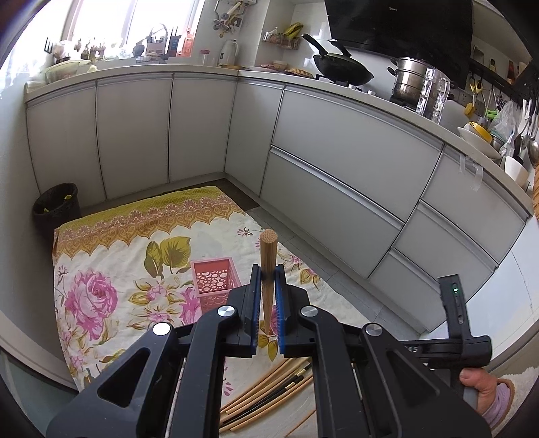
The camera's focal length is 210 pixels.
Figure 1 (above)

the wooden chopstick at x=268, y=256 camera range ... 4.3 inches
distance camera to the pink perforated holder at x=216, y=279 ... 15.6 inches
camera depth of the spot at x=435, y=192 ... 20.9 inches
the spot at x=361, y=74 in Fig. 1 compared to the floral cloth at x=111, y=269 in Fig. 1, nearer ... the floral cloth at x=111, y=269 in Fig. 1
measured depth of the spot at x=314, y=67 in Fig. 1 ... 46.9 inches
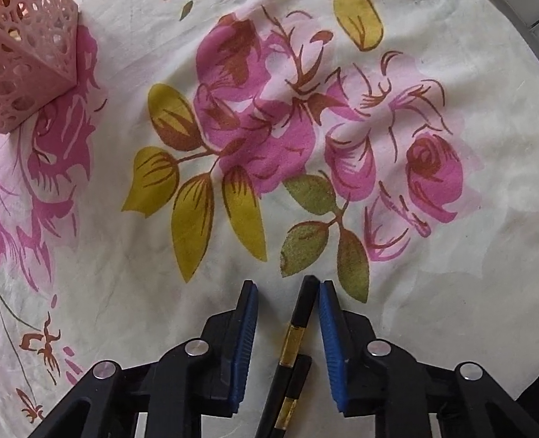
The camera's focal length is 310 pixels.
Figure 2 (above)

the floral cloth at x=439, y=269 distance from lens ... 4.8 inches
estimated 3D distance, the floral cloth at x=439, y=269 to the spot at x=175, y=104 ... 5.6 inches
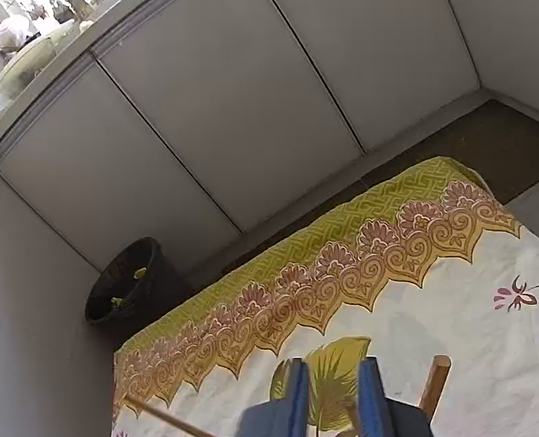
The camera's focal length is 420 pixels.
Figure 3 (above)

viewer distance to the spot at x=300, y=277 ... 21.3 inches
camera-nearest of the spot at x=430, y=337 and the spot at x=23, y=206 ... the spot at x=430, y=337
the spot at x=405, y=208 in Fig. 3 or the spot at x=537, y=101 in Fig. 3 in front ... the spot at x=405, y=208 in Fig. 3
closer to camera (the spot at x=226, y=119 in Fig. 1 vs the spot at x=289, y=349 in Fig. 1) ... the spot at x=289, y=349 in Fig. 1
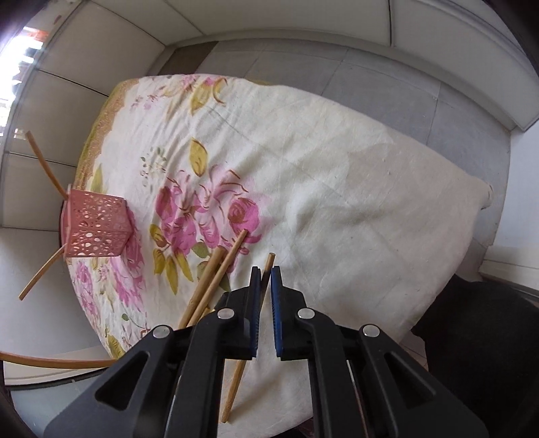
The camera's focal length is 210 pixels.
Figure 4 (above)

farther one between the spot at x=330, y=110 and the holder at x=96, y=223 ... the holder at x=96, y=223
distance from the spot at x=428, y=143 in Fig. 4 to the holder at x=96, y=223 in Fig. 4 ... 25.5 inches
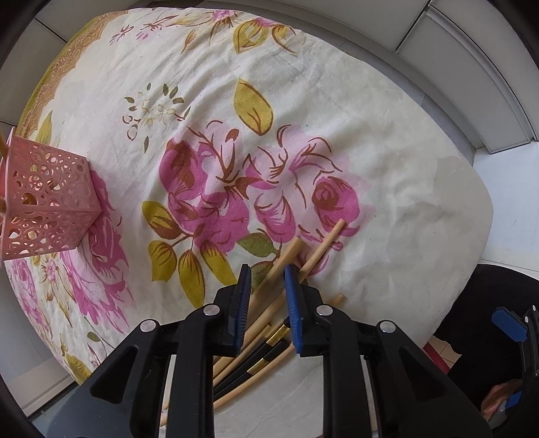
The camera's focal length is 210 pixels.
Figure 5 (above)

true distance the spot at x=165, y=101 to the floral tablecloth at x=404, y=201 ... 7.9 inches
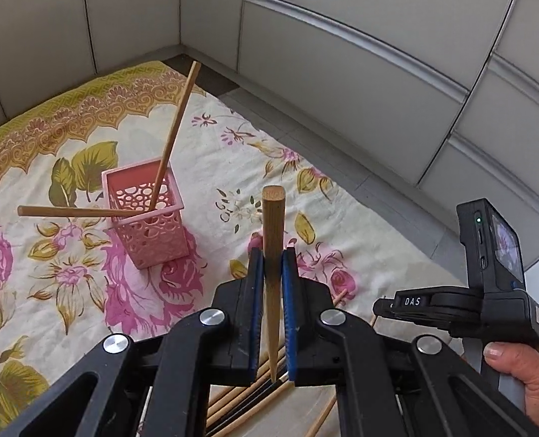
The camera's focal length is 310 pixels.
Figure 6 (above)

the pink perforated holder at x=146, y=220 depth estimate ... 11.3 inches
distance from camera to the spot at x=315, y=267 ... 14.7 inches
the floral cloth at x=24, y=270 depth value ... 12.1 inches
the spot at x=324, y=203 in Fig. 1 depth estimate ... 35.3 inches
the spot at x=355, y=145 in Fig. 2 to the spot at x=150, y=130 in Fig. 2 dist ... 3.6 inches
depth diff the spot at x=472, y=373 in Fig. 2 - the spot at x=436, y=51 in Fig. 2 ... -2.4 inches
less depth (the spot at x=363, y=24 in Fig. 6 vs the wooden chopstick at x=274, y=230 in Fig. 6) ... the wooden chopstick at x=274, y=230 in Fig. 6
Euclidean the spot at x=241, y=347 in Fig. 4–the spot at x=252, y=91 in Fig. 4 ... 8.2 inches
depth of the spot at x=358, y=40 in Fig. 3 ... 37.6 inches
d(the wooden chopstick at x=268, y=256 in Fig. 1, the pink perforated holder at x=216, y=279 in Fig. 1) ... 12.7 inches
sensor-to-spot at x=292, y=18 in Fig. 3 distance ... 35.7 inches
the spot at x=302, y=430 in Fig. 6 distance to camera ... 10.2 inches
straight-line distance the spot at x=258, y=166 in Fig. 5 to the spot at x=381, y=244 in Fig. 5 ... 3.8 inches
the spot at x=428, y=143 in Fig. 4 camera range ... 13.9 inches
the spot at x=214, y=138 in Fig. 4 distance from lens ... 7.6 inches
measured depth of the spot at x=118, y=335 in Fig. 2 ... 5.2 inches
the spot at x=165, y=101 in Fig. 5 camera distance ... 5.3 inches
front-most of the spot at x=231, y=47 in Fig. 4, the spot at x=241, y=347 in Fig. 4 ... the spot at x=241, y=347 in Fig. 4
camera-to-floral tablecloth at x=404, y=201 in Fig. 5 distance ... 4.9 inches
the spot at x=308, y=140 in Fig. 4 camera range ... 5.9 inches
